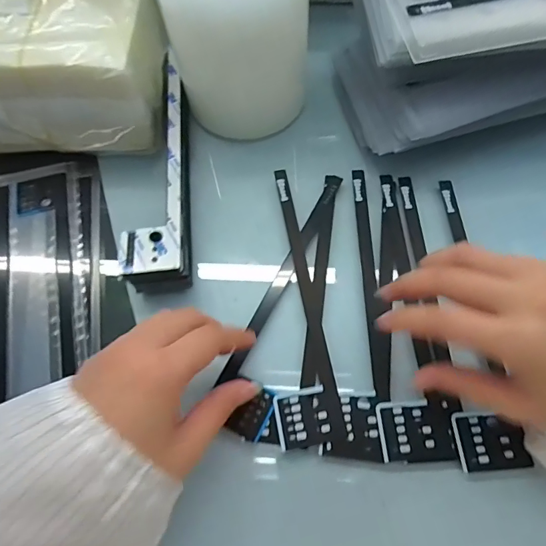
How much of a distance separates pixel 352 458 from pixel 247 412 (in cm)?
7.6

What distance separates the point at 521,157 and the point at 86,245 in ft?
1.448

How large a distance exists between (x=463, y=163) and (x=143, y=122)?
347mm

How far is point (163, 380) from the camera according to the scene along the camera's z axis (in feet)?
0.690

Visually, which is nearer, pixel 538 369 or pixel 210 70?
pixel 538 369

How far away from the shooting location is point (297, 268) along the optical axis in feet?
1.130

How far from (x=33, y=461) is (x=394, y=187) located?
313 millimetres

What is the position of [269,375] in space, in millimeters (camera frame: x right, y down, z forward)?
(-2, 73, 310)

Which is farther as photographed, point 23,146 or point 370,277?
point 23,146

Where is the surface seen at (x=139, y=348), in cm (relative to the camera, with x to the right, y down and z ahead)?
(-7.2, 4.1, 23.4)

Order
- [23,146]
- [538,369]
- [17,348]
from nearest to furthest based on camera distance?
1. [538,369]
2. [17,348]
3. [23,146]

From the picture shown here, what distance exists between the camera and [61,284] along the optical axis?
34.6 cm

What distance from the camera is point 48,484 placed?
0.634 feet

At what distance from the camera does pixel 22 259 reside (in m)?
0.355

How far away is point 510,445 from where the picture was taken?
28.4 centimetres

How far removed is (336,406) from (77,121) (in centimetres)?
30.9

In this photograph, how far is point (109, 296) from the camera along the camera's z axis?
1.132ft

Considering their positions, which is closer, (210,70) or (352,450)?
(352,450)

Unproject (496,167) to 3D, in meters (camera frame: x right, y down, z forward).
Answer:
(0.245, -0.116, 0.479)

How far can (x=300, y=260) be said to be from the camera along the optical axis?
34.7cm

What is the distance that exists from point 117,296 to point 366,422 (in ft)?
0.690

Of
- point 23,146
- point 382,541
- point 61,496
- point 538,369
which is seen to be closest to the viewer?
point 61,496

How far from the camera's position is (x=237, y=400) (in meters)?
0.259
